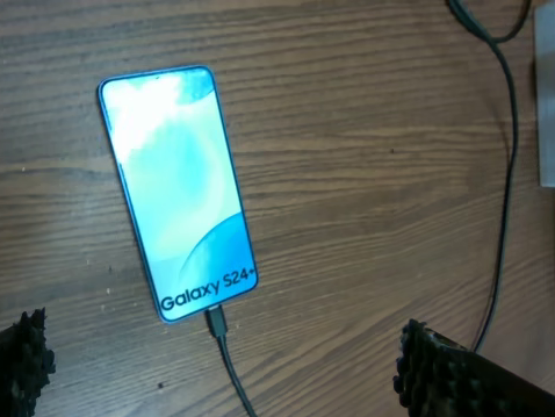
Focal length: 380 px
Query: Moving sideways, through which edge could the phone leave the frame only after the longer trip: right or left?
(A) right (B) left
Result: A
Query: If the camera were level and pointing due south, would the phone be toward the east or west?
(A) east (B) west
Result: A
